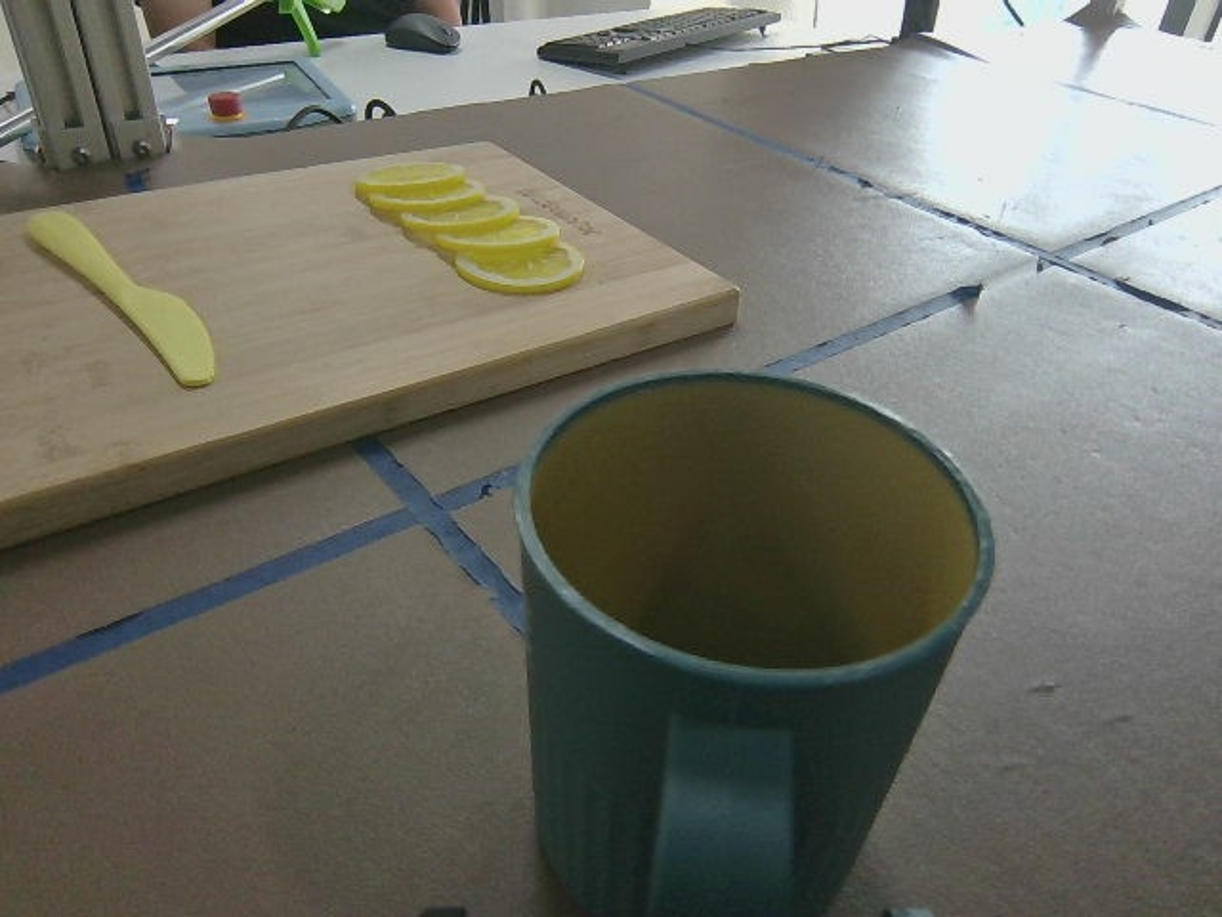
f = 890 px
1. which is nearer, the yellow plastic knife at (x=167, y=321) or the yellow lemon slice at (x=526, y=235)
yellow plastic knife
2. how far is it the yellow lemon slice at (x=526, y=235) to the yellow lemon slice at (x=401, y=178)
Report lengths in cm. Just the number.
10.3
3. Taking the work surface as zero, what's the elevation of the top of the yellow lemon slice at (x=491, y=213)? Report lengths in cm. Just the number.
2.6
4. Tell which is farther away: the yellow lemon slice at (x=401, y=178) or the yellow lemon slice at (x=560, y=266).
yellow lemon slice at (x=401, y=178)
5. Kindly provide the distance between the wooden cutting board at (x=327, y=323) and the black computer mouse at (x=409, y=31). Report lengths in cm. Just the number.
107.1
